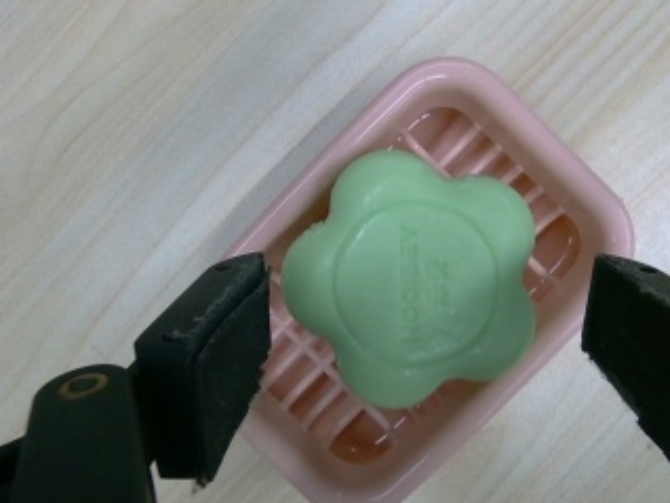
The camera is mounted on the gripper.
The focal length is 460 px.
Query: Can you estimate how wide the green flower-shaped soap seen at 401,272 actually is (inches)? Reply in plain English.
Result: From the image, the width of the green flower-shaped soap seen at 401,272 is estimated at 2.3 in.
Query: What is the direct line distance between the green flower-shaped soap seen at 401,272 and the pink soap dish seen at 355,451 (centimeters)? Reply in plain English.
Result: From the green flower-shaped soap seen at 401,272 to the pink soap dish seen at 355,451 it is 6.9 cm.
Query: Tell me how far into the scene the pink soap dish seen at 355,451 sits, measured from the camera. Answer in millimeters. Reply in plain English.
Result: The depth of the pink soap dish seen at 355,451 is 141 mm.
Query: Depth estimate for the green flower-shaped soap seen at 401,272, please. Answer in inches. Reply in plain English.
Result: Relative to the camera, the green flower-shaped soap seen at 401,272 sits at a depth of 4.2 in.
